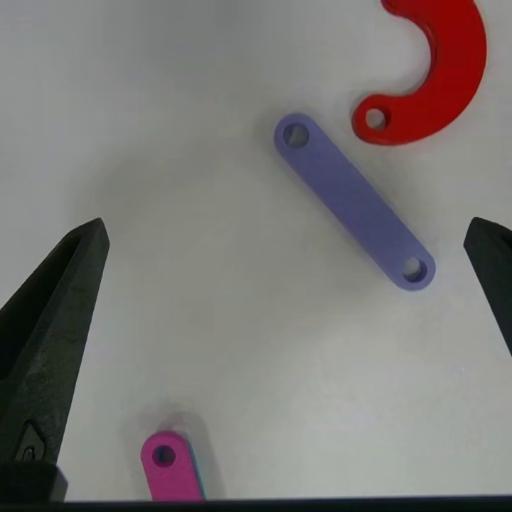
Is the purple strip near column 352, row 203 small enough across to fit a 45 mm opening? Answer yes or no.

yes

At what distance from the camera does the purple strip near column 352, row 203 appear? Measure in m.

0.181

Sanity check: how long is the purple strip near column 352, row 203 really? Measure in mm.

87

